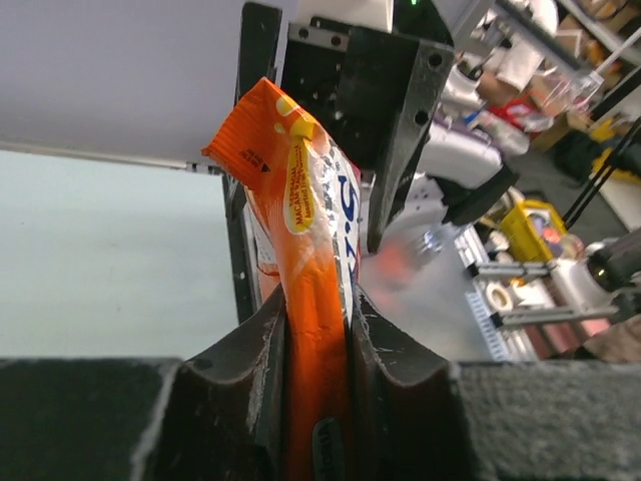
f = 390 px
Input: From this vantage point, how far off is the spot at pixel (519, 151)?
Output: 2.995m
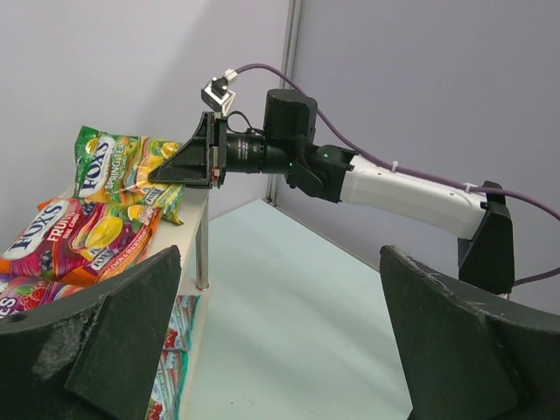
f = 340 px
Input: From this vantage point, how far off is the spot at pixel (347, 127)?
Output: 0.936m
